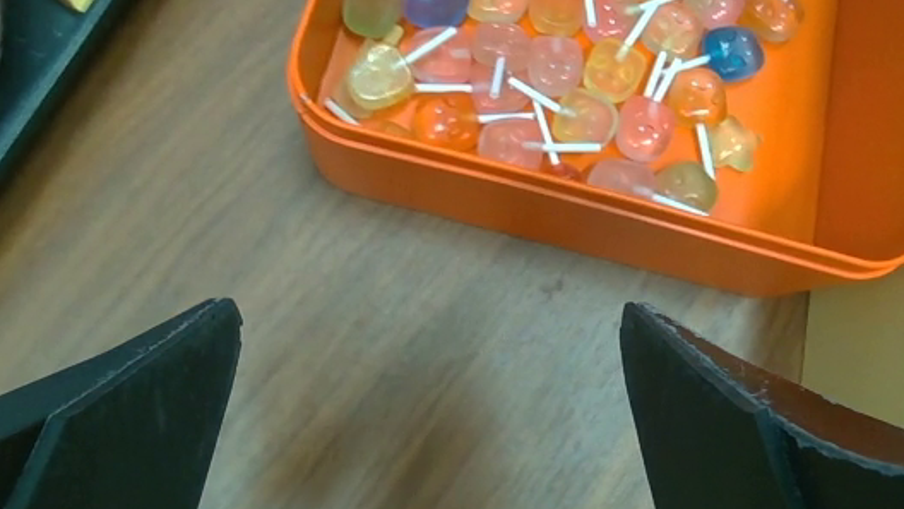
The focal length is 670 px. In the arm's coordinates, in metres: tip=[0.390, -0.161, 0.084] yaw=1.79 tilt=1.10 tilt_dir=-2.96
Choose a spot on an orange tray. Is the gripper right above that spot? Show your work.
Orange tray: pixel (834, 203)
Where the gripper would land: (421, 339)
Gap right in the image ≈ 0.142 m
Gap up in the image ≈ 0.046 m
Image right, in the arm's axes = (cos(yaw), sin(yaw)) = (cos(1.79), sin(1.79)) = (-0.217, 0.976)
Image up, in the arm's axes = (-sin(yaw), cos(yaw)) = (-0.976, -0.217)
Move = gap right · image right + gap up · image up = 0.142 · (-0.217, 0.976) + 0.046 · (-0.976, -0.217) = (-0.076, 0.129) m
New position = tip + move = (0.390, -0.161) + (-0.076, 0.129) = (0.314, -0.032) m
Distance to move = √((-0.076)² + 0.129²) = 0.150 m
Lined up (within 0.02 m)? 0.150 ≥ 0.02, so no
